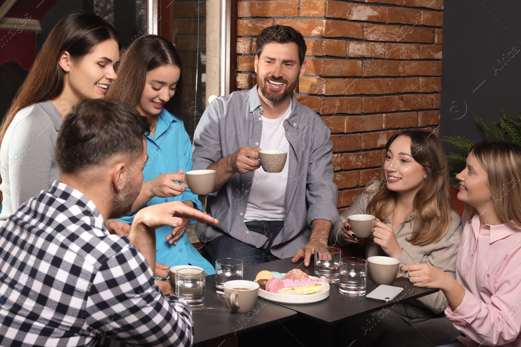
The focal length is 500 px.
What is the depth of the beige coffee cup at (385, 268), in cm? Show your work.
Edge pixels: (367, 267), (399, 267)
Physical size ≈ 11.5 cm
Apparent size = 399 − 367 = 32 px
Distance from the camera = focal length × physical size / apparent size = 500 × 11.5 / 32 = 179.7 cm
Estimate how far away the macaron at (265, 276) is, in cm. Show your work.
Edge pixels: (255, 279), (273, 275)
Physical size ≈ 6.5 cm
Apparent size = √((273 − 255)² + (279 − 275)²) = 18 px
Distance from the camera = focal length × physical size / apparent size = 500 × 6.5 / 18 = 180.6 cm
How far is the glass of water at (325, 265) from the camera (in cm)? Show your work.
Edge pixels: (329, 246), (329, 283)
Physical size ≈ 13.8 cm
Apparent size = 283 − 246 = 37 px
Distance from the camera = focal length × physical size / apparent size = 500 × 13.8 / 37 = 186.5 cm
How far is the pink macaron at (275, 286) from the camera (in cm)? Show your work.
Edge pixels: (265, 286), (284, 286)
Physical size ≈ 6.2 cm
Apparent size = 284 − 265 = 19 px
Distance from the camera = focal length × physical size / apparent size = 500 × 6.2 / 19 = 163.2 cm
